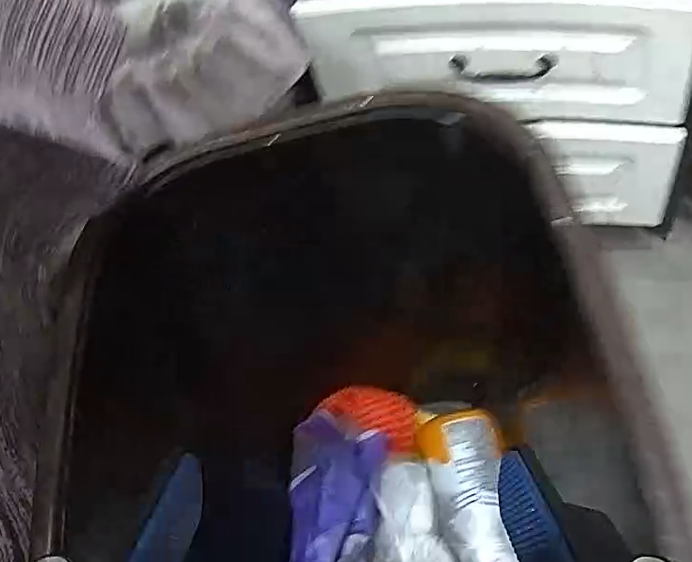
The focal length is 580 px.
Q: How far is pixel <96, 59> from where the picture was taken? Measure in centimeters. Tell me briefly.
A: The depth of pixel <96, 59> is 23.6cm.
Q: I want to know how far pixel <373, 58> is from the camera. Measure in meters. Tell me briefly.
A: The camera is separated from pixel <373, 58> by 0.604m.
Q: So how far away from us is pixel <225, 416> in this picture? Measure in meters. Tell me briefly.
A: The camera sees pixel <225, 416> at a depth of 0.346m.
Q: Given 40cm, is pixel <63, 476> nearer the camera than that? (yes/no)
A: yes
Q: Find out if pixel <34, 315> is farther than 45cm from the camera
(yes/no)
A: no
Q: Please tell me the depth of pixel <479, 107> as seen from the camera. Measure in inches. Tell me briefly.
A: In this image, the depth of pixel <479, 107> is roughly 9.4in.
